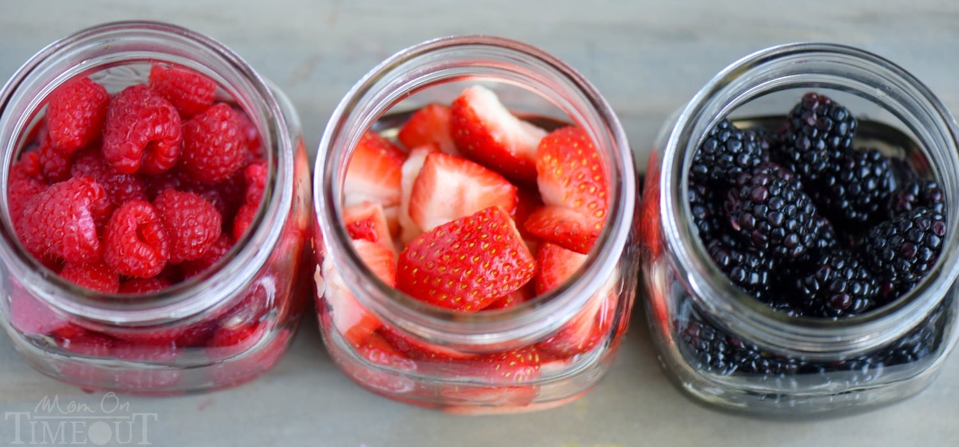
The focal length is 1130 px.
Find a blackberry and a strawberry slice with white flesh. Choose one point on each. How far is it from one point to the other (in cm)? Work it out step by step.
Blackberry: pixel (773, 212), depth ≈ 27.2 cm
Strawberry slice with white flesh: pixel (456, 191), depth ≈ 29.2 cm
Gap in the image plane ≈ 7.7 cm
Depth gap = 29.2 − 27.2 = 2.0 cm
Total distance = √(gap in the image plane² + depth gap²) = √(7.7² + 2.0²) = 8.0 cm
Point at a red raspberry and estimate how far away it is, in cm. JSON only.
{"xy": [65, 220], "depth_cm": 26.5}
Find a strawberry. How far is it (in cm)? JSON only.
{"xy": [466, 262], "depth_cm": 27.0}
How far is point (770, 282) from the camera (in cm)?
28.5
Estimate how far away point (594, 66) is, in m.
0.35
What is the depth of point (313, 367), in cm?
32.0
